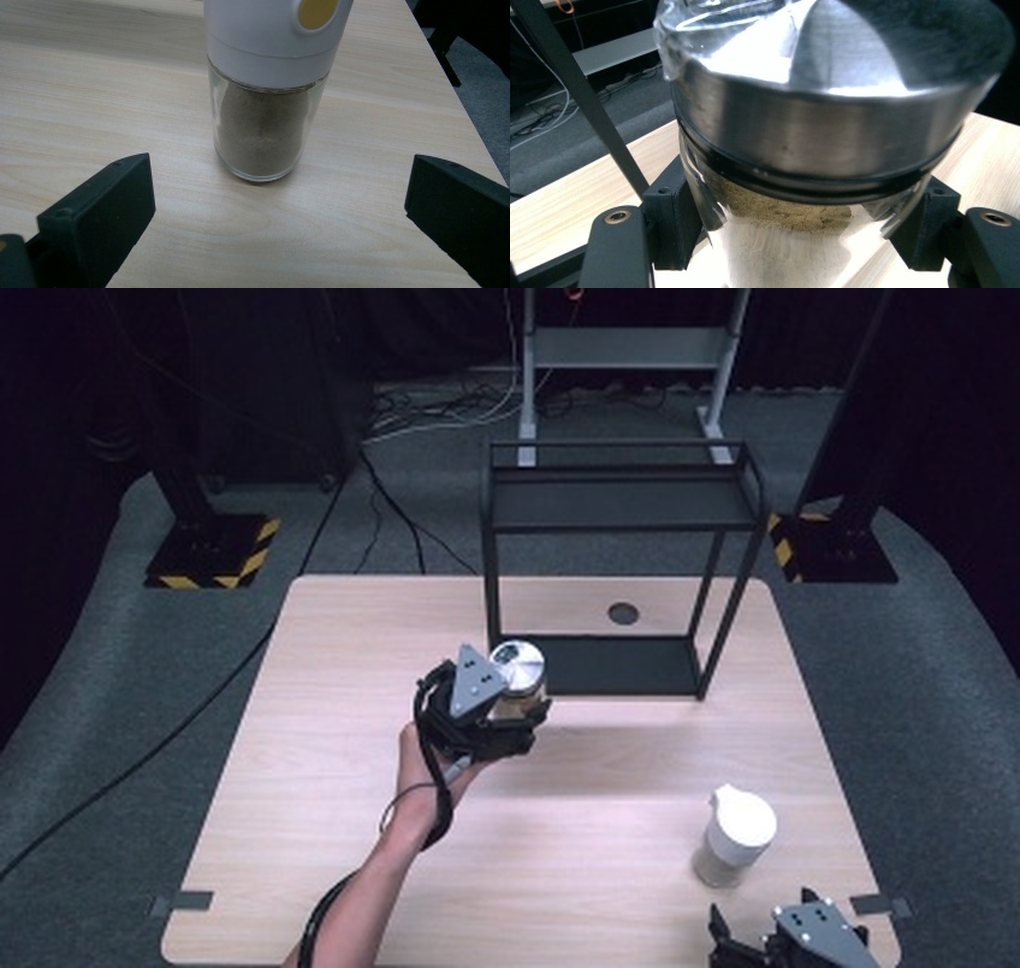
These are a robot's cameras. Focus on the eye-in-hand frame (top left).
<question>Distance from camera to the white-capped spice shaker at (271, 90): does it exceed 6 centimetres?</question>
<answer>Yes.</answer>
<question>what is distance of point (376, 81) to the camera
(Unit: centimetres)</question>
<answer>It's roughly 25.1 centimetres from the lens.</answer>
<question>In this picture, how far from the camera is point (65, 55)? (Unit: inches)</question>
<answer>It's 9.7 inches away.</answer>
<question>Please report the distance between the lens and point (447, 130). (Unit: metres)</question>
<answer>That's 0.214 metres.</answer>
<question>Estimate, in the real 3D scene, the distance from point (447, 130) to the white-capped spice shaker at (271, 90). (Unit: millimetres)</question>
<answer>Looks like 186 millimetres.</answer>
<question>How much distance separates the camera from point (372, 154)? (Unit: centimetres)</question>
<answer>Roughly 19.3 centimetres.</answer>
